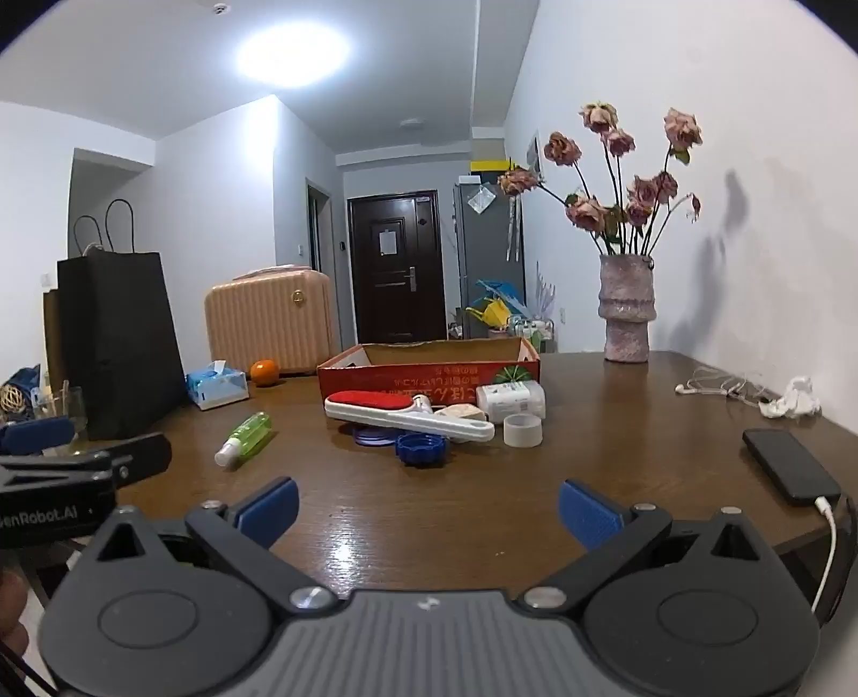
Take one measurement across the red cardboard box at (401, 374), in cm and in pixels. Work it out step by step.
True size ≈ 32.1 cm
Edges: (319, 378), (539, 368)
Apparent size = √((539 - 319)² + (378 - 368)²) = 220 px
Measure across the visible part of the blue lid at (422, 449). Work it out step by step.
True size ≈ 5.2 cm
Edges: (396, 447), (445, 451)
Apparent size = √((445 - 396)² + (451 - 447)²) = 49 px
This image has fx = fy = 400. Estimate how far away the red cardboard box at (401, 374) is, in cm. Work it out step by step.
Depth = focal length · true size / apparent size = 400 · 32.1 / 220 = 58.4 cm
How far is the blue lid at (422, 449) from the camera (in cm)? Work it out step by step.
Depth = focal length · true size / apparent size = 400 · 5.2 / 49 = 42.4 cm
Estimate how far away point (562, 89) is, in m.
1.443
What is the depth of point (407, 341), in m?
5.143
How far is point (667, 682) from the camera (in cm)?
3.3
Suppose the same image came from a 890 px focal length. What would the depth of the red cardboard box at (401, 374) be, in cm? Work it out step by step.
Depth = focal length · true size / apparent size = 890 · 32.1 / 220 = 129.9 cm
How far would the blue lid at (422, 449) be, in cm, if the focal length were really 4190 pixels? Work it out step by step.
Depth = focal length · true size / apparent size = 4190 · 5.2 / 49 = 444.7 cm
